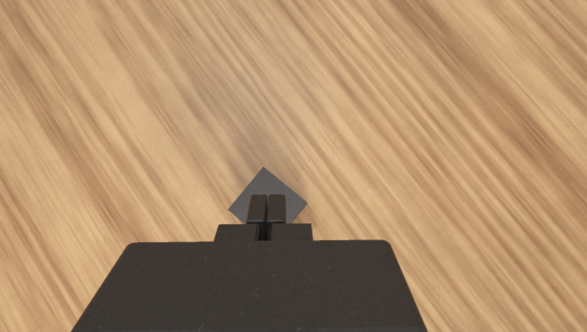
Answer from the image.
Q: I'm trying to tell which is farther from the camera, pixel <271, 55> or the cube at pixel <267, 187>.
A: pixel <271, 55>
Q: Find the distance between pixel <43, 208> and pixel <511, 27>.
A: around 36.6cm
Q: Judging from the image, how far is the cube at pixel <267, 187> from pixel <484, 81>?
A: around 17.3cm
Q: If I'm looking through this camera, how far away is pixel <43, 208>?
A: around 26.2cm
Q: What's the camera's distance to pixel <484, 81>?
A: around 25.3cm
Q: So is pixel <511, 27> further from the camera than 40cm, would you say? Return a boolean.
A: false
